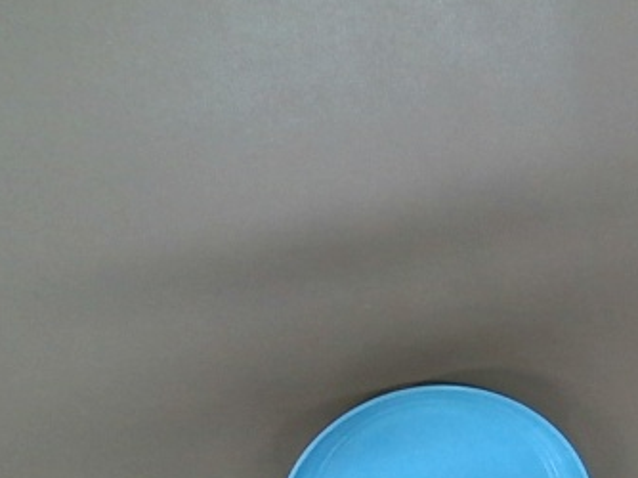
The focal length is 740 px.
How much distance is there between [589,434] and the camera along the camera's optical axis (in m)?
0.439

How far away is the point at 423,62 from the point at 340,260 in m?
0.119

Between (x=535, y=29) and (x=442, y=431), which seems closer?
(x=535, y=29)

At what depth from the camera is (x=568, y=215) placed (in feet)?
1.372

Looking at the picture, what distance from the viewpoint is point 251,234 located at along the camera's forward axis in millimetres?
434

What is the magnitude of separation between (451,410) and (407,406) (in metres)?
0.027

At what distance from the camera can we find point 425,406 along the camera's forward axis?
43.8cm

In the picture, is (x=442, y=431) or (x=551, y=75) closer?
(x=551, y=75)

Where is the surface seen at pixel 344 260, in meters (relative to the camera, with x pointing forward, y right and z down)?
(0.433, 0.016, 0.013)

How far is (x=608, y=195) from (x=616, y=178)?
1.0cm

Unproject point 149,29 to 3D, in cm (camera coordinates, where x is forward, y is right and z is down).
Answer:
(42.0, -8.7, -10.9)

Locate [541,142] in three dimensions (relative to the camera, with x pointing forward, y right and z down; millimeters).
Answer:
(413, 125, -54)

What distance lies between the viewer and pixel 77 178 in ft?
1.431

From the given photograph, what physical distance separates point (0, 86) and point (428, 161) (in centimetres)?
23.3

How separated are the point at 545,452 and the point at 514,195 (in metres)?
0.158

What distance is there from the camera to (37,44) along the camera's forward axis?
1.397 ft

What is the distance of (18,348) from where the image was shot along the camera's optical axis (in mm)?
455

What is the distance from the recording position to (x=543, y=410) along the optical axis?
438 millimetres

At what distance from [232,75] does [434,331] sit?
0.599 feet

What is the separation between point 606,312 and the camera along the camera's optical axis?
0.425 m
